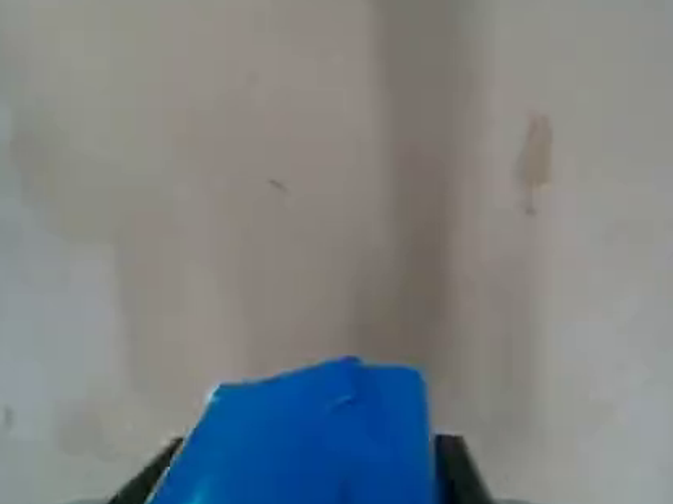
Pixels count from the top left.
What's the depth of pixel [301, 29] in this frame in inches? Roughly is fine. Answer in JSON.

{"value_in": 19}

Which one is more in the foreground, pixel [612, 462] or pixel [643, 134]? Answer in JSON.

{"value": "pixel [643, 134]"}

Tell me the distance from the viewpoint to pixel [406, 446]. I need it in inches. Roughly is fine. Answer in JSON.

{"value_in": 5}

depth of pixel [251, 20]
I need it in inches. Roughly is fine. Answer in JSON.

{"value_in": 19}

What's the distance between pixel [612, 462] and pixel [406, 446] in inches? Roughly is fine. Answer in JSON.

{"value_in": 17}

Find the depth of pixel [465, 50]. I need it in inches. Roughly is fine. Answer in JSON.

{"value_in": 17}

